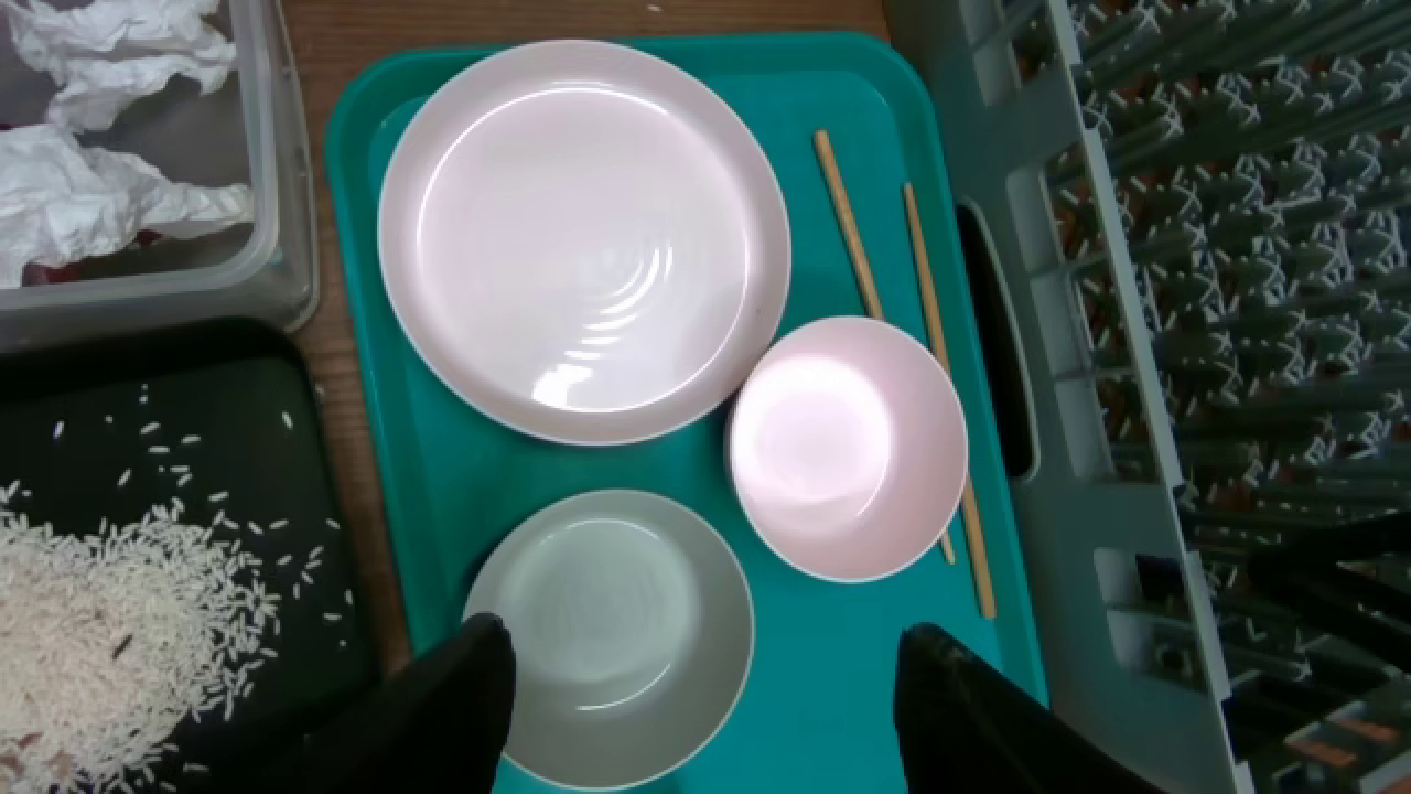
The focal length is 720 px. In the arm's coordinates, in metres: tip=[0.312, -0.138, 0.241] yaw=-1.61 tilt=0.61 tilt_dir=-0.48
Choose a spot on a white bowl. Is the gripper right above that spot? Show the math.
White bowl: at (614, 629)
Where the gripper would land: (551, 519)
Error right in the picture ≈ 0.031 m
Error up in the picture ≈ -0.051 m
Picture right, in the arm's axes = (cos(yaw), sin(yaw)) = (cos(-1.61), sin(-1.61)) = (-0.039, -0.999)
Picture up, in the arm's axes = (-sin(yaw), cos(yaw)) = (0.999, -0.039)
Move = error right · picture right + error up · picture up = 0.031 · (-0.039, -0.999) + (-0.051) · (0.999, -0.039) = (-0.052, -0.029) m
New position = tip + move = (0.312, -0.138) + (-0.052, -0.029) = (0.260, -0.167) m
Distance to move = √((-0.052)² + (-0.029)²) = 0.060 m
Lined up (within 0.02 m)? 0.060 ≥ 0.02, so no
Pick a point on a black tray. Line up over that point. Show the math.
Black tray: at (199, 420)
Where the gripper would land: (551, 519)
Error right in the picture ≈ -0.144 m
Error up in the picture ≈ 0.040 m
Picture right, in the arm's axes = (cos(yaw), sin(yaw)) = (cos(-1.61), sin(-1.61)) = (-0.039, -0.999)
Picture up, in the arm's axes = (-sin(yaw), cos(yaw)) = (0.999, -0.039)
Move = error right · picture right + error up · picture up = -0.144 · (-0.039, -0.999) + 0.040 · (0.999, -0.039) = (0.046, 0.142) m
New position = tip + move = (0.312, -0.138) + (0.046, 0.142) = (0.358, 0.004) m
Distance to move = √(0.046² + 0.142²) = 0.149 m
Lined up before the move (within 0.02 m)? 0.149 ≥ 0.02, so no
